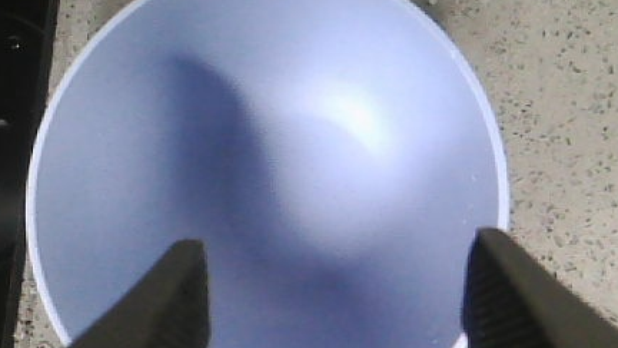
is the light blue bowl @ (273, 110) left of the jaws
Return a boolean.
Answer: True
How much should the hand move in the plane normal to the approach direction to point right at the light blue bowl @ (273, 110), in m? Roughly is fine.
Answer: left by 0.03; down by 0.03
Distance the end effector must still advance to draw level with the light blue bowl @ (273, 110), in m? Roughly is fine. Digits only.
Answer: 0.16
